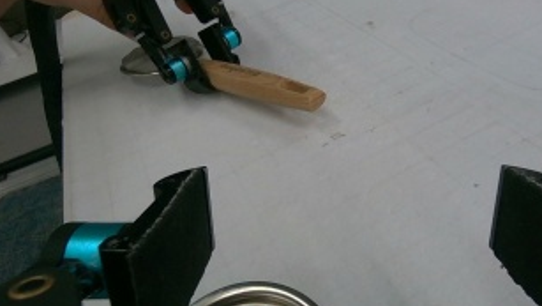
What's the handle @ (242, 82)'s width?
About 0.8 inches.
